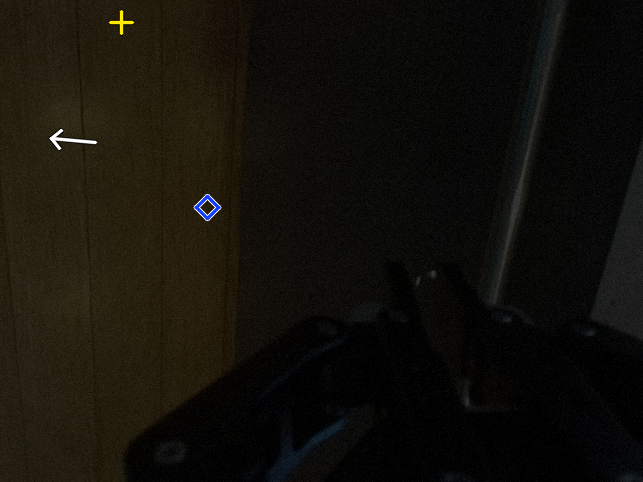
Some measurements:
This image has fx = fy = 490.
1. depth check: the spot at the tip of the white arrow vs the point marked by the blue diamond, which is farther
the point marked by the blue diamond
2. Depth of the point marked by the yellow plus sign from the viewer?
879 millimetres
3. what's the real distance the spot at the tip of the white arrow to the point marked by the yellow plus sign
242 millimetres
